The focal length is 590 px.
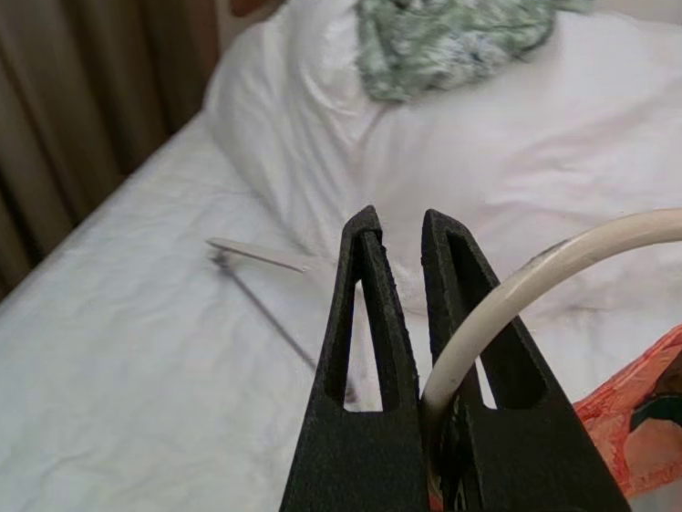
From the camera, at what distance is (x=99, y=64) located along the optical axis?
1.78 m

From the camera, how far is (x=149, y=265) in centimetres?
108.3

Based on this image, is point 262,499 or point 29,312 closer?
point 262,499

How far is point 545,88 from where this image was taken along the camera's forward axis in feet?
2.97

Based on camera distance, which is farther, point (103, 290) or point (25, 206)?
point (25, 206)

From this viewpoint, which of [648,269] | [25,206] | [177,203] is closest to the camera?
[648,269]

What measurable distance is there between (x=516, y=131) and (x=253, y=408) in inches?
22.90

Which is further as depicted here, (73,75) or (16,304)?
(73,75)

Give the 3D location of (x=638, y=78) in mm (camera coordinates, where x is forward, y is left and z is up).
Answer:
(929, -486, 290)

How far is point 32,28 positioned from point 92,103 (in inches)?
10.93

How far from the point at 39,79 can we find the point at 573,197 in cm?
142.6

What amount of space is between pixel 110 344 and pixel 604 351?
80.4cm

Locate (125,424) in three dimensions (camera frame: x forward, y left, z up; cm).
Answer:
(86.5, 31.1, -24.4)

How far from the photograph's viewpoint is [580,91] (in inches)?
35.75

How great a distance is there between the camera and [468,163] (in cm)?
89.4

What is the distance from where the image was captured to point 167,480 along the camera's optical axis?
2.652 feet

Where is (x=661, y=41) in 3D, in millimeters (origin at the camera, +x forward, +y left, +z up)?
(988, -558, 373)

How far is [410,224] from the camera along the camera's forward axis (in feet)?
3.13

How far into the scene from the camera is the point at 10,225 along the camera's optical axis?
1618mm

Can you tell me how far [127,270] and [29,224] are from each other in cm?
77.2

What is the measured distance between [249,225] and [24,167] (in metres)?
0.80

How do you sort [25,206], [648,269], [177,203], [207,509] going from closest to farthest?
[207,509] → [648,269] → [177,203] → [25,206]

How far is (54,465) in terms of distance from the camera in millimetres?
820
